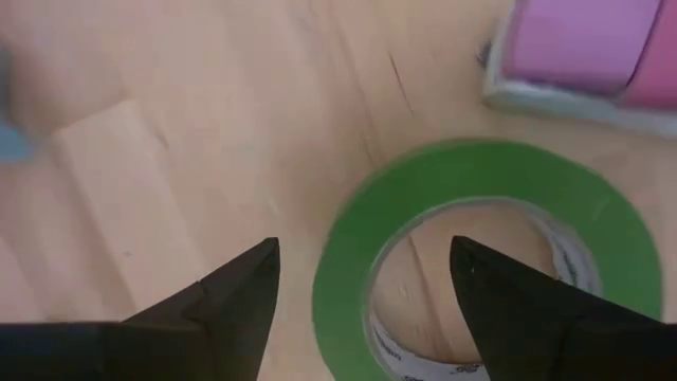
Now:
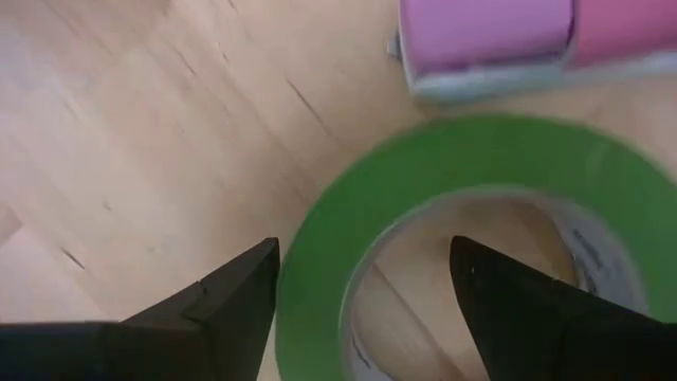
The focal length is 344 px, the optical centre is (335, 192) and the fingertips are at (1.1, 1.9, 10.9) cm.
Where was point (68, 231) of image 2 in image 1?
[166, 115]
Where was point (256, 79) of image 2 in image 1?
[363, 41]
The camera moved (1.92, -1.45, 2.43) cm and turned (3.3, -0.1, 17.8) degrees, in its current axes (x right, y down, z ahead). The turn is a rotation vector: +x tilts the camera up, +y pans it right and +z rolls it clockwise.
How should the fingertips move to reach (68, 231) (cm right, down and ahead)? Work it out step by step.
Match in image 1: (166, 115)
Lens distortion: small
With the camera's turn undone = (166, 115) rotated by (-3.3, 0.1, -17.8) degrees = (156, 190)
Disparity in x = 156 - 68 = 88 px
Pixels from centre = 156 - 335 = -179 px
Depth = (focal length · move right - pixels from centre · move ahead) / disparity = (344 · 1.92 - (-179) · 2.43) / 88 = (660.48 - (-434.97)) / 88 = 1095.45 / 88 = 12.4 cm
Right of the camera ≈ -9.8 cm
Down from the camera ≈ 1.4 cm
Offset = (right, down, depth) - fingertips = (-9.8, 1.4, 12.4) - (1.1, 1.9, 10.9) = (-10.9, -0.5, 1.5) cm
Between the fingers? no
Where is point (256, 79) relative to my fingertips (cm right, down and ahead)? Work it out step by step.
Match in image 1: (363, 41)
Lens distortion: small
With the camera's turn undone = (363, 41) rotated by (-3.3, 0.1, -17.8) degrees = (320, 62)
Disparity in x = 320 - 256 = 64 px
Pixels from centre = 320 - 335 = -15 px
Depth = (focal length · move right - pixels from centre · move ahead) / disparity = (344 · 1.92 - (-15) · 2.43) / 64 = (660.48 - (-36.45)) / 64 = 696.93 / 64 = 10.9 cm
Right of the camera = (x - centre x) · depth / focal length = (256 - 335) · 10.9 / 344 = -2.5 cm
Down from the camera = (y - centre y) · depth / focal length = (79 - 192) · 10.9 / 344 = -3.6 cm
Offset = (right, down, depth) - fingertips = (-2.5, -3.6, 10.9) - (1.1, 1.9, 10.9) = (-3.6, -5.5, 0.0) cm
Between the fingers? no
